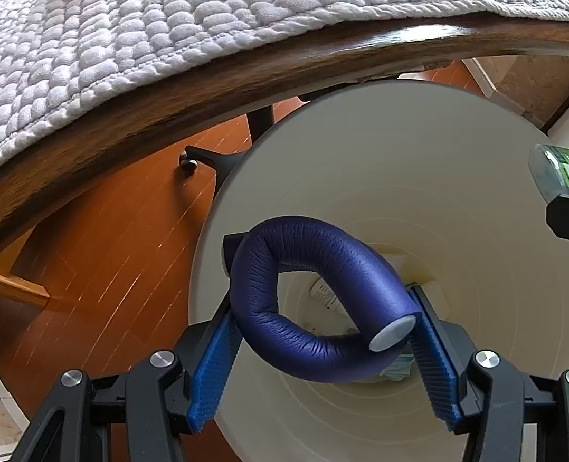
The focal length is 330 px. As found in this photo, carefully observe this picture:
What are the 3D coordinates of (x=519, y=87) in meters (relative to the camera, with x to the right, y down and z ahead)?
(0.930, -0.580, 0.957)

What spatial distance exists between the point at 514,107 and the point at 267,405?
145.0cm

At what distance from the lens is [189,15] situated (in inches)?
3.52

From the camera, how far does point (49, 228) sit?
96.3cm

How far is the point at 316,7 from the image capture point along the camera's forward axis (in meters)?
0.088

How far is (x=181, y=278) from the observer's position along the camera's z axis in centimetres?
91.0

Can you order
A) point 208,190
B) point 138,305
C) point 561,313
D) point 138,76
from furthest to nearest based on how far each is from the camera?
point 208,190, point 138,305, point 561,313, point 138,76

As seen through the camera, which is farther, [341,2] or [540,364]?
[540,364]

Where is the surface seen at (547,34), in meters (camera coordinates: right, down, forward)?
(0.127, -0.098, 0.098)

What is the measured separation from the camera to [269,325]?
9.2cm

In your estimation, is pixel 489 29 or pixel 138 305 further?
pixel 138 305

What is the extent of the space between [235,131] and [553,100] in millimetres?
1261

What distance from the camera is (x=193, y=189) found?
1003 mm

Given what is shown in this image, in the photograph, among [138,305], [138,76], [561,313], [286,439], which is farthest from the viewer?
[138,305]

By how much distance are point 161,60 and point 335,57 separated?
0.053 meters

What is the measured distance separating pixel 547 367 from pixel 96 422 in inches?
11.41

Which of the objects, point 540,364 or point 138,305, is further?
point 138,305

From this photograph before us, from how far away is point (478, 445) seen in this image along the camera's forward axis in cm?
4.4

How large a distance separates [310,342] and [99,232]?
3.502ft

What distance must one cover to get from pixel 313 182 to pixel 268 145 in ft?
0.119

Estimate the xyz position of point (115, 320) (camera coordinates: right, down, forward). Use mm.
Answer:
(-517, 271, 863)

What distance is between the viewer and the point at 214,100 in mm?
84

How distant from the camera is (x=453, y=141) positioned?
18.5cm
